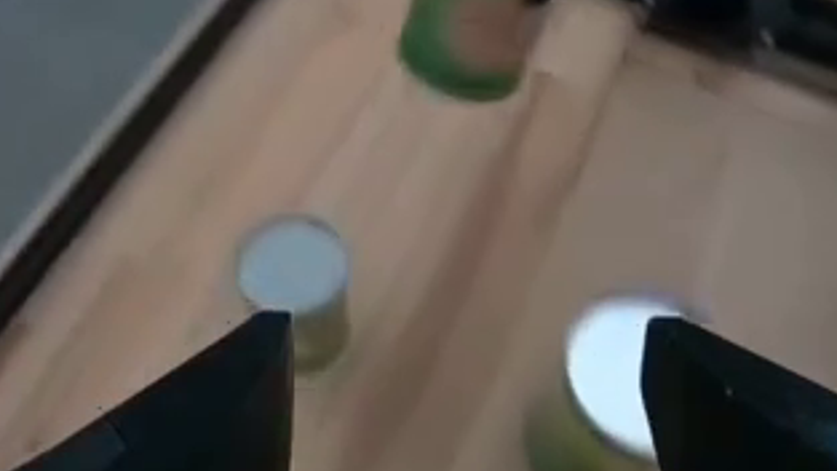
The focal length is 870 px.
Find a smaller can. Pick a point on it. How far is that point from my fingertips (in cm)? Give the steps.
Where the fingertips would meet: at (487, 365), depth ≈ 11.0 cm
Smaller can: at (290, 268), depth ≈ 51.7 cm
Ahead = object depth − fingertip depth = 51.7 − 11.0 = 40.7 cm
Right of the fingertips ≈ -8.0 cm
Down from the fingertips ≈ 1.4 cm
Distance = √(ahead² + right² + down²) = √(40.7² + (-8.0)² + 1.4²) = 41.5 cm
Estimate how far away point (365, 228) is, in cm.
64.4
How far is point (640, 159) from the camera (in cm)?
51.2
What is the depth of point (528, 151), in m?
0.69
